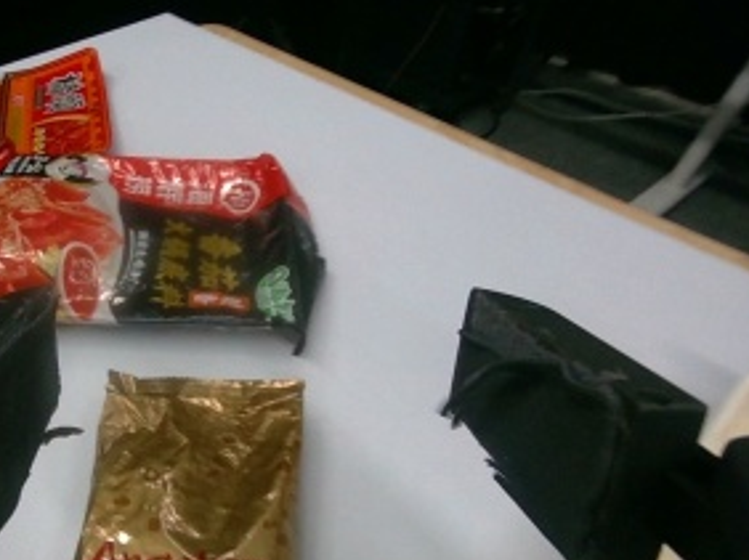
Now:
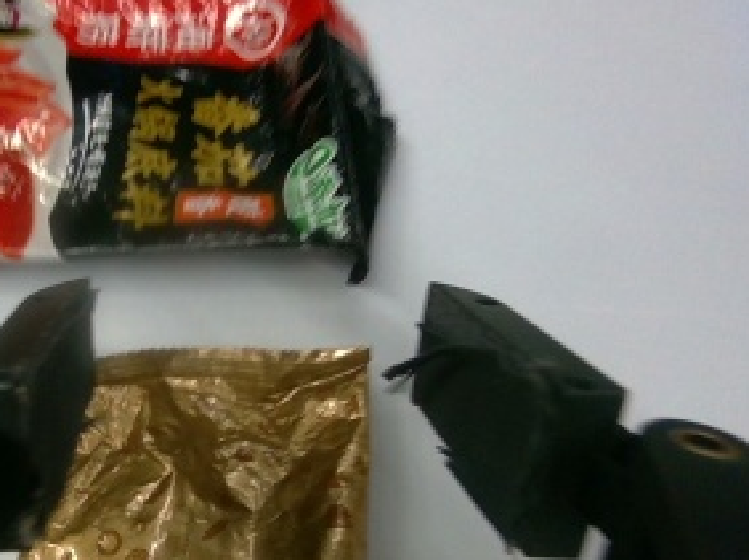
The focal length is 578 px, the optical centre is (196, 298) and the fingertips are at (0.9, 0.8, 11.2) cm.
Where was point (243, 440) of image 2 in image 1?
[228, 432]
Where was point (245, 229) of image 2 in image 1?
[232, 314]
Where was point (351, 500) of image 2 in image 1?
[291, 460]
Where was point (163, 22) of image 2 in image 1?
[180, 185]
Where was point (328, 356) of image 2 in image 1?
[281, 384]
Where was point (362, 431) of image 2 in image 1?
[298, 427]
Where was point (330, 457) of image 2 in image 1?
[280, 439]
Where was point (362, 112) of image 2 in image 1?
[306, 253]
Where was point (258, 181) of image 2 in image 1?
[240, 288]
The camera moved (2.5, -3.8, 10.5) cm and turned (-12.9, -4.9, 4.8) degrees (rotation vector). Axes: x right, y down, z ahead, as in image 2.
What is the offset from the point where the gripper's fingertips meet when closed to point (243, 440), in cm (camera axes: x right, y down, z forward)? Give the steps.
Same point in image 1: (228, 432)
Lens distortion: small
Corrected for the turn = (228, 432) rotated by (12.9, 4.9, -4.8) degrees = (282, 295)
Disparity in y = 295 - 440 = -145 px
Pixels from centre = 295 - 298 = -3 px
Depth = (focal length × move down - pixels from centre × move ahead) / disparity = (578 × (-3.8) - (-3) × 10.5) / (-145) = (-2196.4 - (-31.5)) / (-145) = -2164.9 / (-145) = 14.9 cm
Right of the camera = (x - centre x) × depth / focal length = (243 - 196) × 14.9 / 578 = 1.2 cm
Down from the camera = (y - centre y) × depth / focal length = (440 - 298) × 14.9 / 578 = 3.7 cm
Offset = (right, down, depth) - fingertips = (1.2, 3.7, 14.9) - (0.9, 0.8, 11.2) = (0.3, 2.9, 3.7) cm
Between the fingers? no
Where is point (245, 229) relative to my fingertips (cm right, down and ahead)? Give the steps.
Same point in image 1: (232, 314)
Lens distortion: small
Corrected for the turn = (232, 314) rotated by (12.9, 4.9, -4.8) degrees = (279, 177)
Disparity in y = 177 - 229 = -52 px
Pixels from centre = 177 - 298 = -121 px
Depth = (focal length × move down - pixels from centre × move ahead) / disparity = (578 × (-3.8) - (-121) × 10.5) / (-52) = (-2196.4 - (-1270.5)) / (-52) = -925.9 / (-52) = 17.8 cm
Right of the camera = (x - centre x) × depth / focal length = (245 - 196) × 17.8 / 578 = 1.5 cm
Down from the camera = (y - centre y) × depth / focal length = (229 - 298) × 17.8 / 578 = -2.1 cm
Offset = (right, down, depth) - fingertips = (1.5, -2.1, 17.8) - (0.9, 0.8, 11.2) = (0.6, -2.9, 6.6) cm
Between the fingers? no
